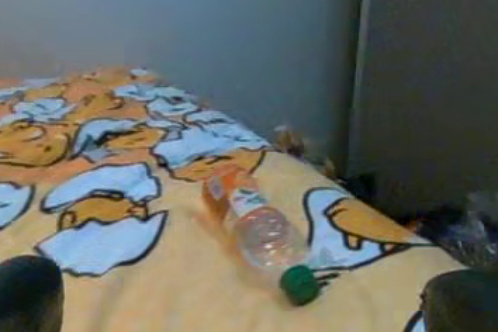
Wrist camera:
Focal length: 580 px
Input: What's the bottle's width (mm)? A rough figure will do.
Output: 50 mm
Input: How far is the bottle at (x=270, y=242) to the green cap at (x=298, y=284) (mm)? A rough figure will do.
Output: 63 mm
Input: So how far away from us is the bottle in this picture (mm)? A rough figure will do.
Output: 507 mm
